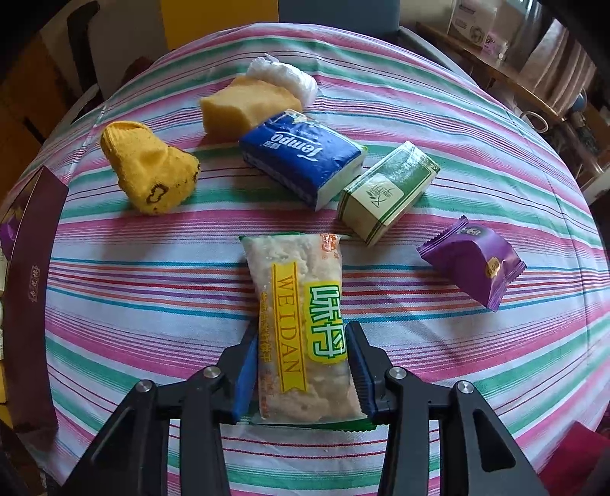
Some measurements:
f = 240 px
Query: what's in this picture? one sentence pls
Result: A black two-jaw gripper is at a snack pack on a table with a striped cloth, with several other small items around it.
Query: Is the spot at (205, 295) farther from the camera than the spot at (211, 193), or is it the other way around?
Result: Between the spot at (205, 295) and the spot at (211, 193), the one lying at greater depth is the spot at (211, 193).
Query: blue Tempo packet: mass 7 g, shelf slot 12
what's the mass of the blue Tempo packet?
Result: 7 g
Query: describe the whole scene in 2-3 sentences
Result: A table covered with a multicolored striped cloth holds a snack pack between two black gripper jaws. Behind it are a blue Tempo packet, a green and cream box, a purple wrapped item, a yellow cloth-like item and a yellow sponge-like block with something white beside it. A dark box sits at the left edge, and there's furniture in the background.
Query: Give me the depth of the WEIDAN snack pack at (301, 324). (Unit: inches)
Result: The camera sees the WEIDAN snack pack at (301, 324) at a depth of 4.1 inches.
